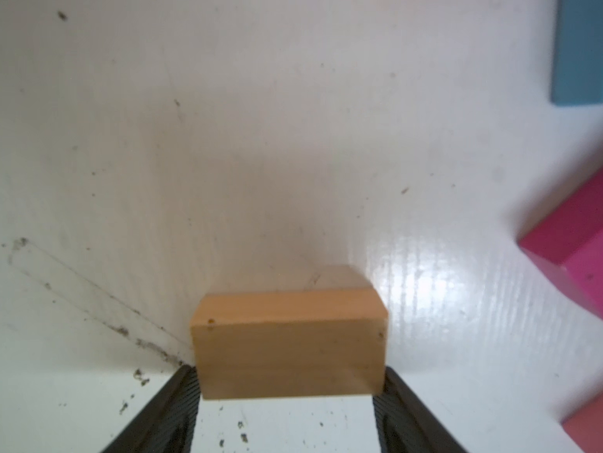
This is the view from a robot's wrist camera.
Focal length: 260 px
**Which way and how far, horizontally and vertically, to line the fingers up with the magenta block at (593, 247)?
[A] 7.9 cm to the right, then 5.4 cm up
[B] 7.9 cm to the right, then 5.4 cm down
[C] 7.9 cm to the left, then 5.4 cm up
[D] 7.9 cm to the left, then 5.4 cm down**
A

**how much do i slide the jaws over and up or down so they're lined up on the plain wood block at (277, 343)
[A] 0.3 cm to the left, then 2.4 cm down
[B] 0.3 cm to the left, then 2.4 cm up**
B

